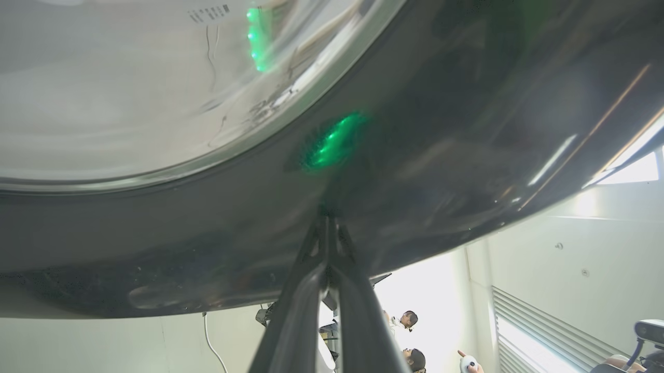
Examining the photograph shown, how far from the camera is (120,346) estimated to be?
58.4 centimetres

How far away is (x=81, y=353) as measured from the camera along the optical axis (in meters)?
0.487
